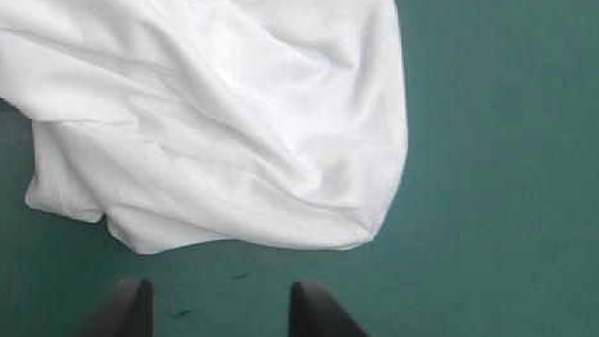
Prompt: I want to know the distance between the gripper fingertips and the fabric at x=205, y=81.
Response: 182 millimeters

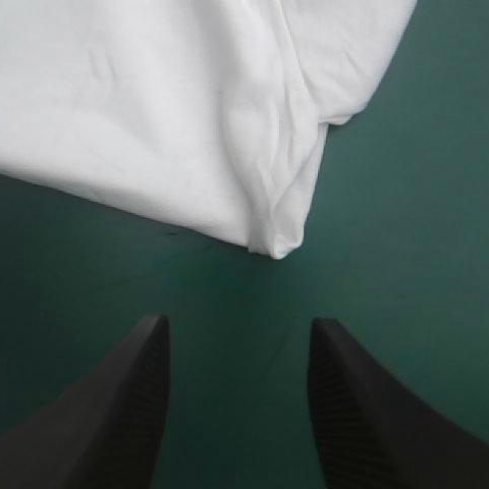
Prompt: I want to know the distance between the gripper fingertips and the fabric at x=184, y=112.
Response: 151 millimeters

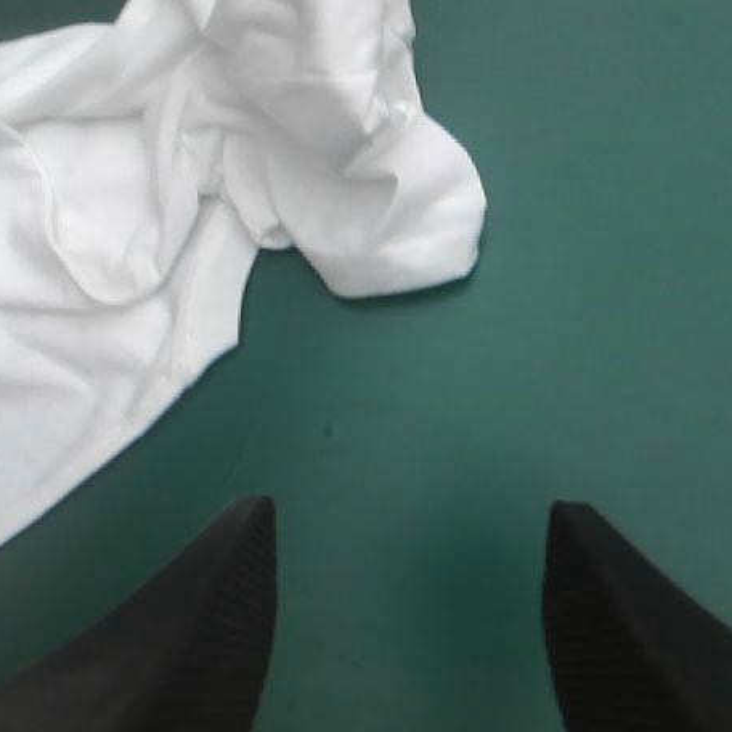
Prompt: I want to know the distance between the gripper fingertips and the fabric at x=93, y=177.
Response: 291 millimeters

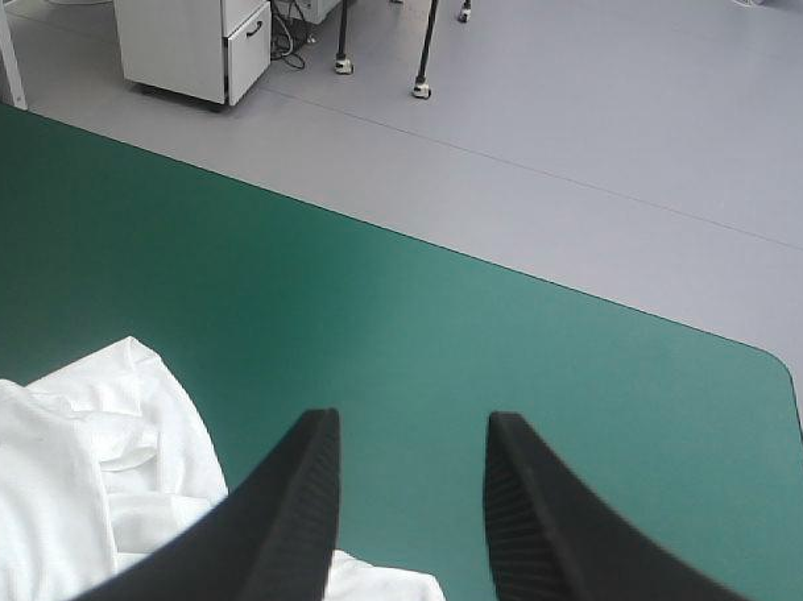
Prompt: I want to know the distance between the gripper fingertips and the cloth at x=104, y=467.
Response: 446 millimeters

